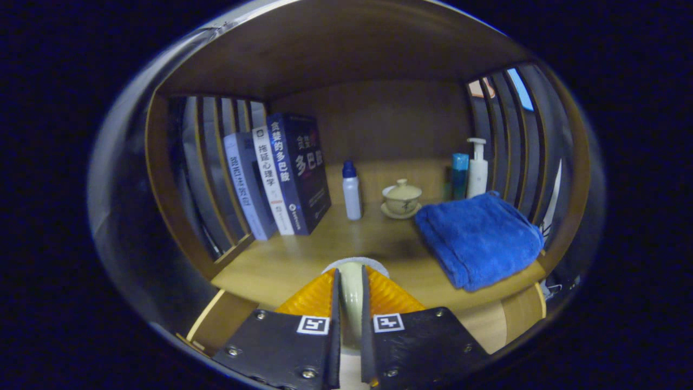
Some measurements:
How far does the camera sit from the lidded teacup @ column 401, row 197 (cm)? Around 32.5 cm
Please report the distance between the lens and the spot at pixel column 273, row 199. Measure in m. Around 0.312 m
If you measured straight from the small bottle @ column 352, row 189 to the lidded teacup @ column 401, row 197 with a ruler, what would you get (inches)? Around 3.9 in
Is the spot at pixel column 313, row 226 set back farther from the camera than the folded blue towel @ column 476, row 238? Yes
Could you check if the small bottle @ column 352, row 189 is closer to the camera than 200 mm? No
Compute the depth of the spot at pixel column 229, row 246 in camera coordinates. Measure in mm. Around 472 mm
